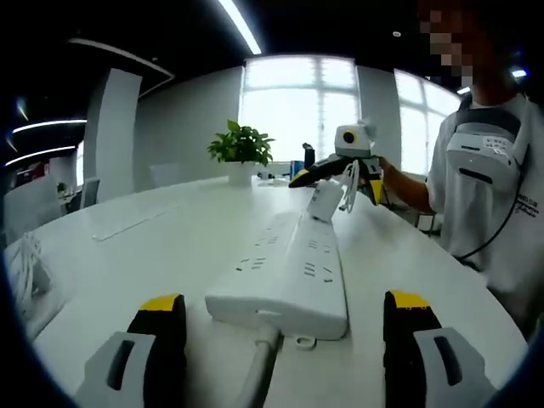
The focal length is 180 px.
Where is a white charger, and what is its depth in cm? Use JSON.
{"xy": [324, 201], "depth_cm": 26.0}
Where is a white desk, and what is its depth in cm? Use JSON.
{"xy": [153, 246], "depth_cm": 21.1}
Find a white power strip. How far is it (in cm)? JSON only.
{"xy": [285, 263], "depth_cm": 12.4}
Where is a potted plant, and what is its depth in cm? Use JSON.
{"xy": [241, 146], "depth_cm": 87.5}
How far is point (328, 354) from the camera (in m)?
0.08
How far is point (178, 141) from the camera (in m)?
2.47
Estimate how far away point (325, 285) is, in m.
0.11
